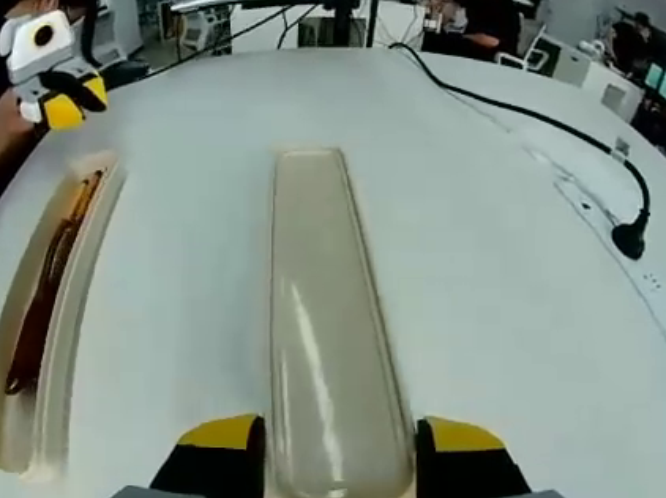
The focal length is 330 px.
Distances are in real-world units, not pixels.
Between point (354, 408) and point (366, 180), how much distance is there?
16.5 cm

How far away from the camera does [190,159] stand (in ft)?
0.82

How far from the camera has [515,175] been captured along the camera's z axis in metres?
0.27

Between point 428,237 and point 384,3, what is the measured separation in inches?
73.78

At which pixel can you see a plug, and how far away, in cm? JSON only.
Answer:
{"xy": [627, 232], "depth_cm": 20.6}

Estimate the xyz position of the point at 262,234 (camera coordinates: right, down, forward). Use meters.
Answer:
(-0.041, -0.009, 0.194)

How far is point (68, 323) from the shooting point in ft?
0.44

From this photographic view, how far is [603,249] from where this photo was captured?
8.24 inches

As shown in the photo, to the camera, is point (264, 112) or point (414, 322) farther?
point (264, 112)

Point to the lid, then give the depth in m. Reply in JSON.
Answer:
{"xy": [333, 319], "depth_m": 0.147}

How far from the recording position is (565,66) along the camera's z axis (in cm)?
218.0

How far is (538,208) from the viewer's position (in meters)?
0.23

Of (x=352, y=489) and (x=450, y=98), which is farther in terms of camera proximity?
(x=450, y=98)

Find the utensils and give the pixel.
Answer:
(48, 287)

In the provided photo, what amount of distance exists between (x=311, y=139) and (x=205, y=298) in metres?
0.17

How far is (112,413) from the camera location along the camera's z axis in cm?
11.5

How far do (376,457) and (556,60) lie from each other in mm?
3551

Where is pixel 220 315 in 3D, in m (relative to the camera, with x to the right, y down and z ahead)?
(-0.056, 0.032, 0.156)

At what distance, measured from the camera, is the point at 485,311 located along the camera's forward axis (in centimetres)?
16.5
